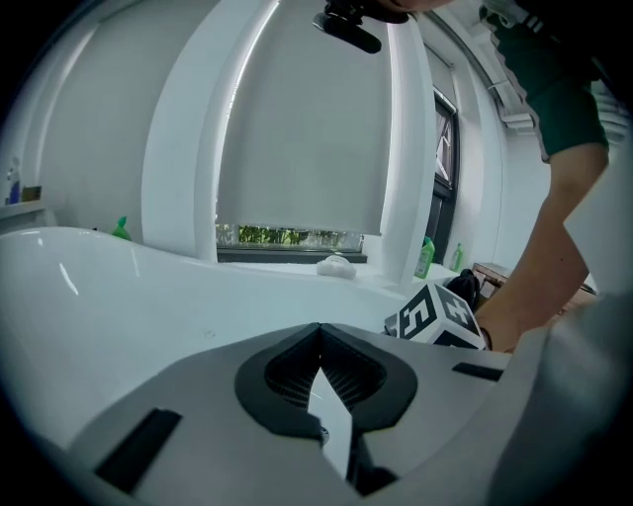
What's the camera depth reading for the surface at (278, 183)?
[A] 1174 millimeters
[B] 2564 millimeters
[C] 538 millimeters
[D] 5599 millimeters

C

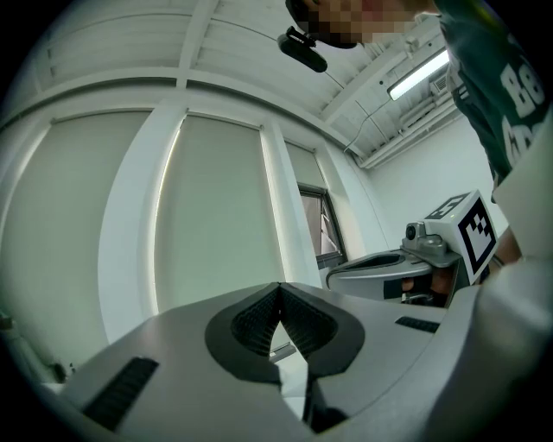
What's the camera depth reading for the surface at (226, 232)?
[A] 724 millimeters
[B] 342 millimeters
[C] 162 millimeters

A

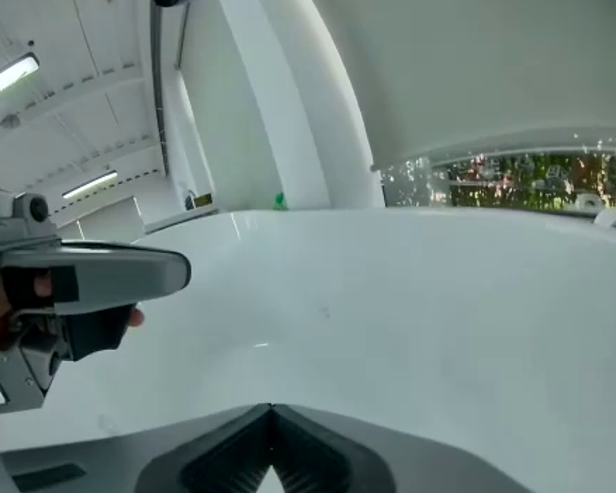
What's the camera depth reading for the surface at (207, 306)?
[A] 147 millimeters
[B] 432 millimeters
[C] 739 millimeters
[D] 252 millimeters

C

